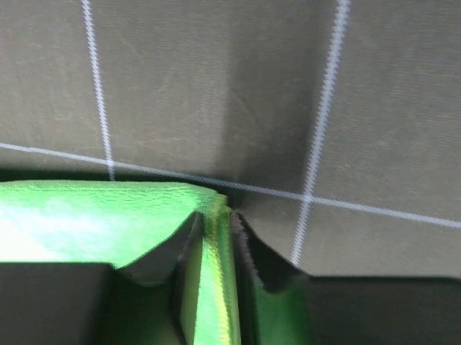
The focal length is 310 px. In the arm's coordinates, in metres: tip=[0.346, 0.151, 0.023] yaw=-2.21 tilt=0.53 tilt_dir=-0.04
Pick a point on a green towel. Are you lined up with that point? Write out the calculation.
Green towel: pixel (53, 221)
Spot straight below the gripper: (214, 219)
Offset right in the picture: about -0.099 m
Offset up in the picture: about -0.020 m
Picture right, in the arm's axes = (cos(yaw), sin(yaw)) = (cos(-2.21), sin(-2.21)) = (-0.597, -0.803)
Picture up, in the arm's axes = (-sin(yaw), cos(yaw)) = (0.803, -0.597)
Move = offset right * picture right + offset up * picture up = -0.099 * (-0.597, -0.803) + (-0.020) * (0.803, -0.597) = (0.043, 0.091) m
Goal = tip + move = (0.346, 0.151) + (0.043, 0.091) = (0.389, 0.242) m
Distance to move = sqrt(0.043^2 + 0.091^2) = 0.101 m
Lined up (within 0.02 m)? 0.101 >= 0.02, so no
